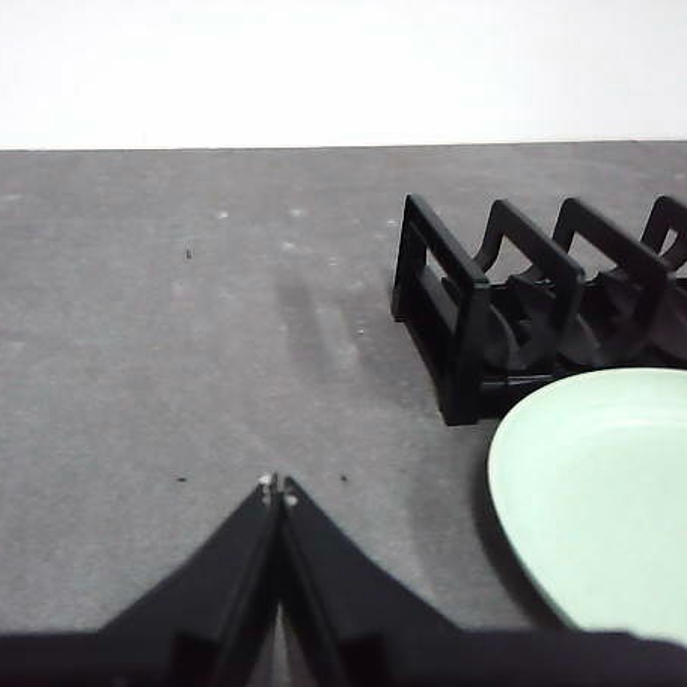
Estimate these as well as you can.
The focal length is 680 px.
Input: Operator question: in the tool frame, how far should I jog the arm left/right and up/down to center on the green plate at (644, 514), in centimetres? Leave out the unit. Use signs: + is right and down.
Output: 15.7, 9.5
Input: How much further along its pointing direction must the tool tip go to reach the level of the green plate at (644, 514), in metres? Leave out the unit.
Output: 0.151
